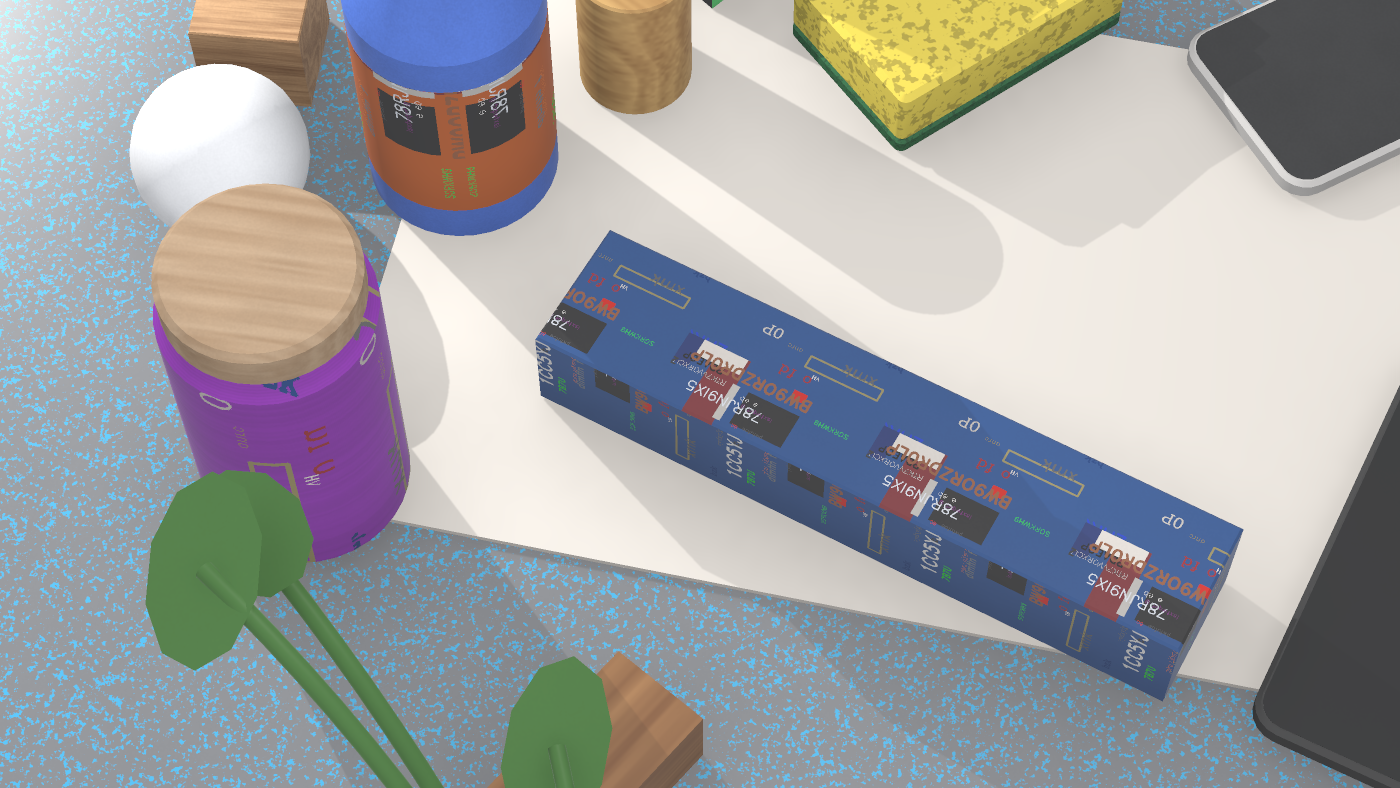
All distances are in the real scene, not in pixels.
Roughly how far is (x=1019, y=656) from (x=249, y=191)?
0.267 m

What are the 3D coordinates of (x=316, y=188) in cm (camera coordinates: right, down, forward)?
(-12.6, -6.7, 95.9)

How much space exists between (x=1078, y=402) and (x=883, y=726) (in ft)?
0.415

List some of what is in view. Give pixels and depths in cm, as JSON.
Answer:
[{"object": "box", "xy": [887, 463], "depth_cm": 86.5}, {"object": "block", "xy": [264, 40], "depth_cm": 94.5}]

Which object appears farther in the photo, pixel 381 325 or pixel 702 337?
pixel 702 337

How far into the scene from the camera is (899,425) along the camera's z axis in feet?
2.859

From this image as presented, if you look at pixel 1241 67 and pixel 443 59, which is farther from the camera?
pixel 1241 67

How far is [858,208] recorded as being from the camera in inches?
37.51

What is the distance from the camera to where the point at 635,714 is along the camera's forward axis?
838 mm

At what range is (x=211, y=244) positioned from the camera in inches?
31.52

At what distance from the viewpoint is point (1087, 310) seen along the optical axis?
933 millimetres

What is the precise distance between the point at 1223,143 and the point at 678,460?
8.51 inches

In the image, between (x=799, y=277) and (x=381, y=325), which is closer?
(x=381, y=325)

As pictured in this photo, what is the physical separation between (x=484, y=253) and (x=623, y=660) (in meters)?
0.164

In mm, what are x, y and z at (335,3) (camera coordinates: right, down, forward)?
(-124, -133, 997)

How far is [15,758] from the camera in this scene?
2.821 ft

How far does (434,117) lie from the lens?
2.920 feet

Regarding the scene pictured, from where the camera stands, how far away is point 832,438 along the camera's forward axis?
2.852 feet
